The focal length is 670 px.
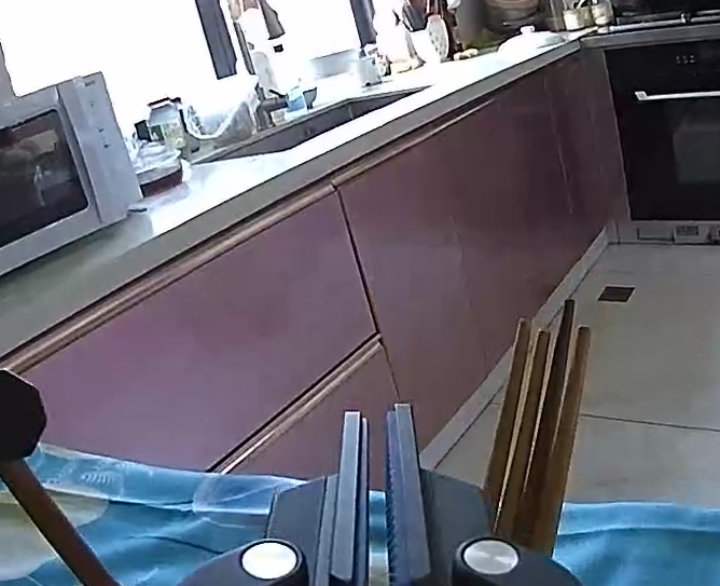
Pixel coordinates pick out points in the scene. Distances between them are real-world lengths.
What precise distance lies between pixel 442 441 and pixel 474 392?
180 mm

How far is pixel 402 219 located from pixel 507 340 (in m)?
0.582

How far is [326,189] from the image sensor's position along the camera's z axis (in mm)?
1162

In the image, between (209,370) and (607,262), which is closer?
(209,370)

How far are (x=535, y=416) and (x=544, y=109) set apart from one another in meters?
1.907

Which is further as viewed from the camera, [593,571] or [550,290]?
[550,290]

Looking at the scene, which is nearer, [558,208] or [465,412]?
[465,412]

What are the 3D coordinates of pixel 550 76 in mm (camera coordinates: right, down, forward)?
(602, -683, 1958)

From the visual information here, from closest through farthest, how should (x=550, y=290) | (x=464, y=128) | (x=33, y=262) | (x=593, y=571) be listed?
1. (x=593, y=571)
2. (x=33, y=262)
3. (x=464, y=128)
4. (x=550, y=290)

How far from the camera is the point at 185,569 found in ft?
1.295

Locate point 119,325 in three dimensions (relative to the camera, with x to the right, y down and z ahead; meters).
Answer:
(-0.324, 0.045, 0.852)

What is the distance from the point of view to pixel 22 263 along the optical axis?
0.923m

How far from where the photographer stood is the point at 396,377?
1.357m

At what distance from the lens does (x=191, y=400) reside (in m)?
0.953

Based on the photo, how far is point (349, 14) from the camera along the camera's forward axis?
2299mm

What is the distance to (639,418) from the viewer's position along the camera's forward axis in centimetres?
148.3

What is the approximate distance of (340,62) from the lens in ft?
6.451

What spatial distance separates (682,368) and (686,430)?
260 millimetres

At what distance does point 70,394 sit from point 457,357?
0.970 metres

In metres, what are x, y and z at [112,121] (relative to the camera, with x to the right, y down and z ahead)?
(-0.414, -0.283, 1.027)

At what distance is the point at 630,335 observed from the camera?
5.976 ft

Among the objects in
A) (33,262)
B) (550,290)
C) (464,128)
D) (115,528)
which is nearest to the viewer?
(115,528)

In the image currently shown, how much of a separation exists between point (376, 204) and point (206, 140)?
21.02 inches
